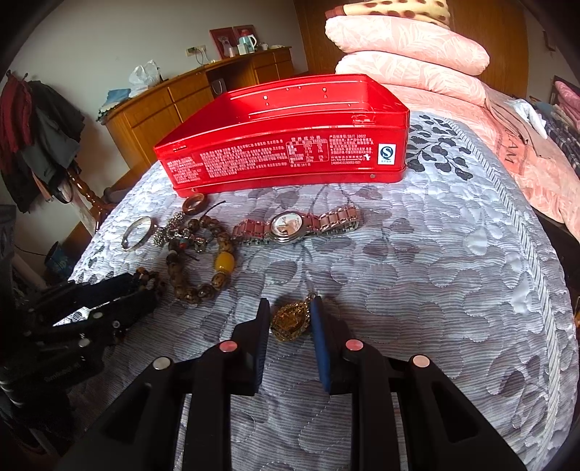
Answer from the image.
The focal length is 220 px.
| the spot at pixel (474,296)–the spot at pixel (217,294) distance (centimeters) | 17.4 |
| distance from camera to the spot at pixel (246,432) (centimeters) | 8.6 |
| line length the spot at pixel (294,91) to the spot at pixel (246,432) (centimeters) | 42.9 |
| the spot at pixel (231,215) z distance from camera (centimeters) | 19.6 |
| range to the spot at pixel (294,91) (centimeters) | 31.3 |
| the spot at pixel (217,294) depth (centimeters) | 14.5 |
